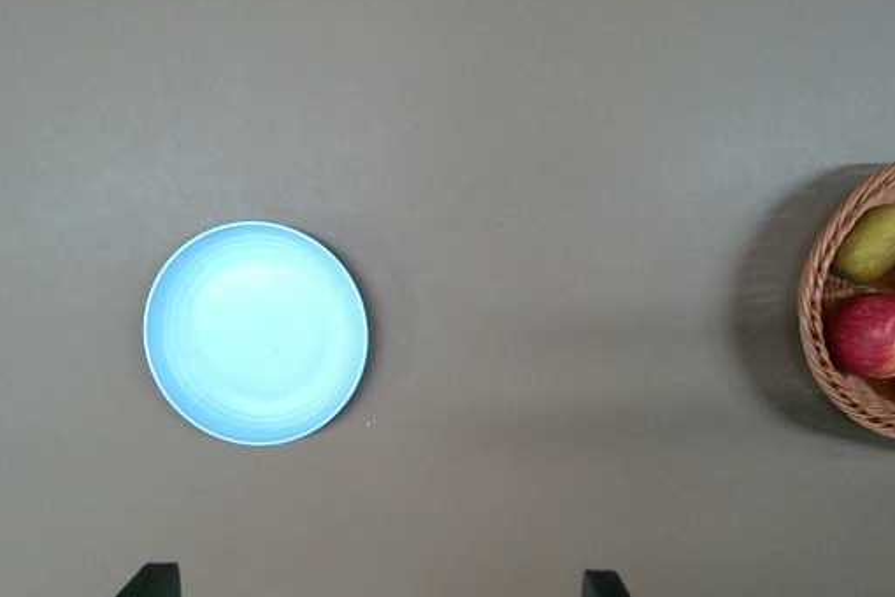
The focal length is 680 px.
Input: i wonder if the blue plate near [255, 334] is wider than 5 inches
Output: Yes
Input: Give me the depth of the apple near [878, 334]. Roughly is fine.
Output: Approx. 21 inches
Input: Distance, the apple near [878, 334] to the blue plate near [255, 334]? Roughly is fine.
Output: Approx. 21 inches
